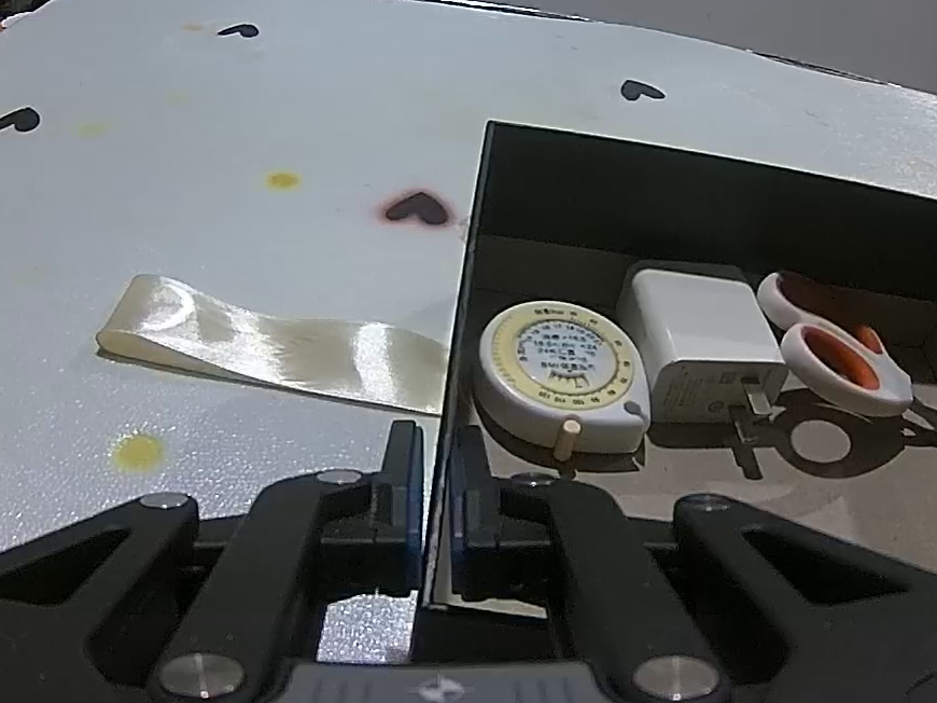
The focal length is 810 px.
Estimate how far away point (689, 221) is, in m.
0.269
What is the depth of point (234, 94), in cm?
41.4
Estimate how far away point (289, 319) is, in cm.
27.3
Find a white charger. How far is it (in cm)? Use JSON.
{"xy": [707, 345], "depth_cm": 23.8}
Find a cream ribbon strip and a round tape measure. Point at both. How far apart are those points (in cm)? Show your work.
Cream ribbon strip: at (162, 321), depth ~ 25.8 cm
Round tape measure: at (550, 360), depth ~ 24.1 cm
Gap in the image plane ~ 12.7 cm
Depth gap = 25.8 - 24.1 = 1.7 cm
Total distance = sqrt(gap in the image plane**2 + depth gap**2) = sqrt(12.7**2 + 1.7**2) = 12.8 cm
